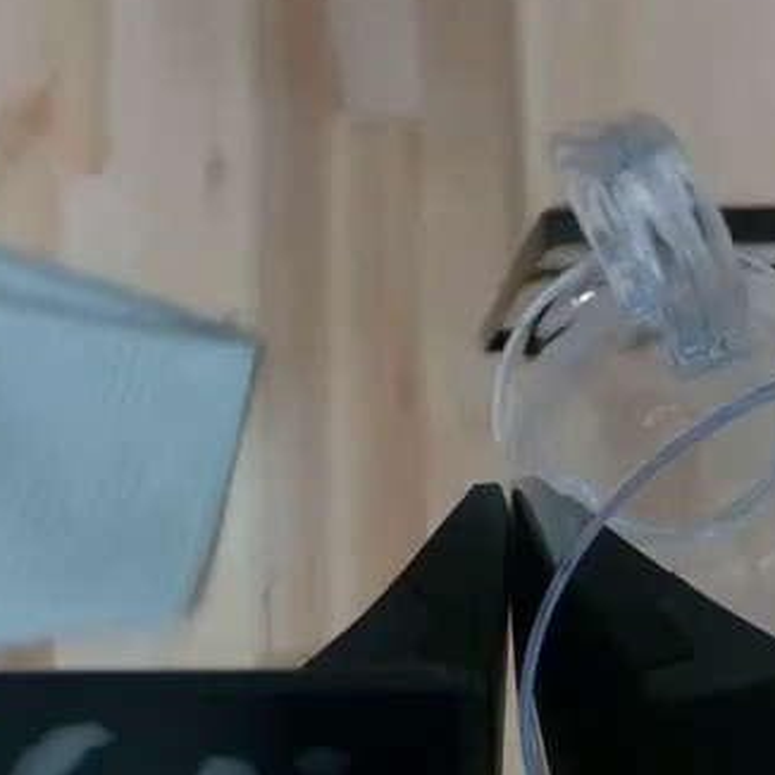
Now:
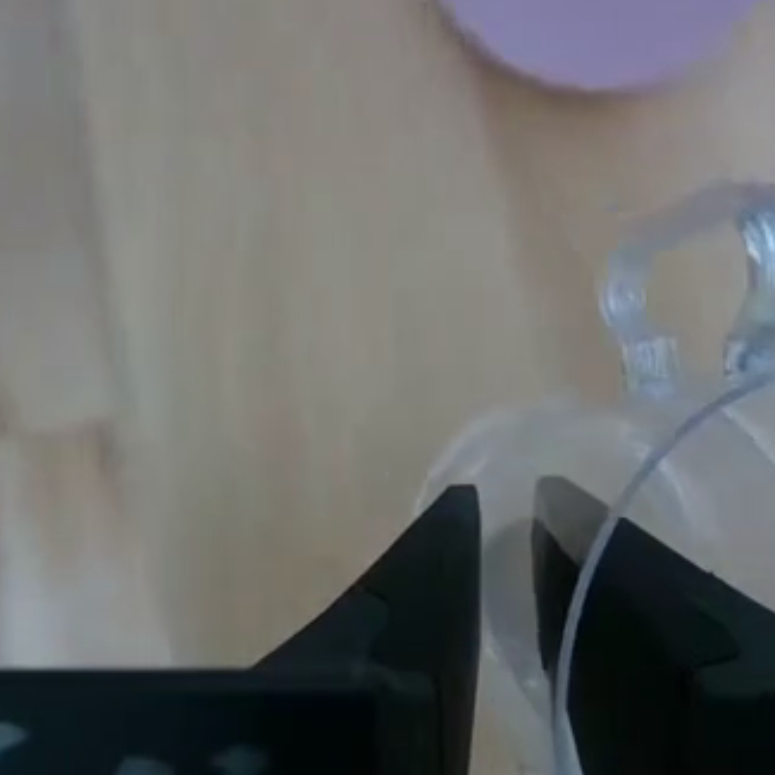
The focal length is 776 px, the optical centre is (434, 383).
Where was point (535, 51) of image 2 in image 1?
out of view
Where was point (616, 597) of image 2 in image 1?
on the gripper
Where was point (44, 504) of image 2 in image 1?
[363, 171]
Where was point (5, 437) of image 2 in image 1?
[344, 120]
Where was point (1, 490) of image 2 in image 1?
[336, 155]
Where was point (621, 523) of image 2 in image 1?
on the gripper
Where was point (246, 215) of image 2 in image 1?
out of view
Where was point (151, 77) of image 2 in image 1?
out of view
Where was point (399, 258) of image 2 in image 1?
out of view
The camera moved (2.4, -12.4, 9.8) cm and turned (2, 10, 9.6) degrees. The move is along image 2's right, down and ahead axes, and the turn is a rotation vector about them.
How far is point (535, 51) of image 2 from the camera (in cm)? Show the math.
Same point in image 1: out of view, so can't triangulate
Depth by eye ≈ 17.8 cm
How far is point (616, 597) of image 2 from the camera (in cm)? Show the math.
Same point in image 1: it moves with the camera, so can't triangulate
Depth by eye ≈ 7.4 cm
